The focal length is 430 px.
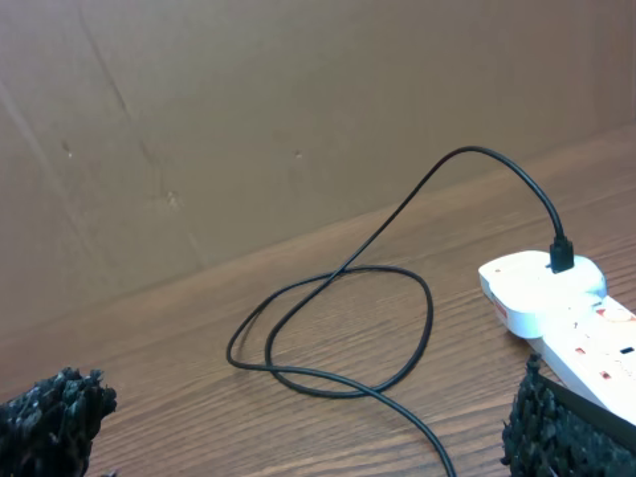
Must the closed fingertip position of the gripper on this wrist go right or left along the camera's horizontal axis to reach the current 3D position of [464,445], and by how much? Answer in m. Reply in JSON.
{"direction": "right", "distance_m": 0.095}

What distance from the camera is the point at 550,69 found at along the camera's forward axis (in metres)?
0.584

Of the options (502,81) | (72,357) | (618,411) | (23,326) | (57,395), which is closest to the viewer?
(57,395)

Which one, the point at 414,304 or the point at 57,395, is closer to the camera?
the point at 57,395

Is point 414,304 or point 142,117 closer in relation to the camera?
point 414,304

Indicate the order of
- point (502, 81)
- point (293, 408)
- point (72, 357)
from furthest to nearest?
point (502, 81)
point (72, 357)
point (293, 408)

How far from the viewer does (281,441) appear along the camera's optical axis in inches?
12.71

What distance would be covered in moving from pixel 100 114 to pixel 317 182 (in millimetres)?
305

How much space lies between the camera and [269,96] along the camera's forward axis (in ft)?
1.863

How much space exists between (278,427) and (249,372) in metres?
0.080

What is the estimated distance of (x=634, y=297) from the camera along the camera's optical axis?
1.101 feet

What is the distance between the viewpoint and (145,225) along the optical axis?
24.52 inches

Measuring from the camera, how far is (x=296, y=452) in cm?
31.1

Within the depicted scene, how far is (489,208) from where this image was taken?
1.740ft

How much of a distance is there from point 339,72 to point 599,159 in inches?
13.80

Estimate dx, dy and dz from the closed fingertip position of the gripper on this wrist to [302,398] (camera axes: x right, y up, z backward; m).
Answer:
(-0.010, -0.097, -0.259)

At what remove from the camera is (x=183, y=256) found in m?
0.646

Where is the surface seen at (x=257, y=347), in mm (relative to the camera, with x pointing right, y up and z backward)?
(-61, -110, -434)

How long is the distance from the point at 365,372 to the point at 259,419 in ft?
0.310

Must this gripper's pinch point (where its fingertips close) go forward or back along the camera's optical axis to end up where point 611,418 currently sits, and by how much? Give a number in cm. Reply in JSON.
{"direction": "back", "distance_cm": 2.3}

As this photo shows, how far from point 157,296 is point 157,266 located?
5.0 centimetres

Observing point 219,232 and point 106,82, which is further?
point 219,232

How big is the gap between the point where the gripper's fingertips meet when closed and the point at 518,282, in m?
0.259

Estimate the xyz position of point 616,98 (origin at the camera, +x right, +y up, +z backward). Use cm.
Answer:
(42.0, 19.7, -60.7)

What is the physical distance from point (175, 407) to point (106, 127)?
381mm

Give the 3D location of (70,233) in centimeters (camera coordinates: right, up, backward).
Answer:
(-36.2, 0.7, -61.9)

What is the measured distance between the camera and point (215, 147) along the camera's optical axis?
58.9 centimetres
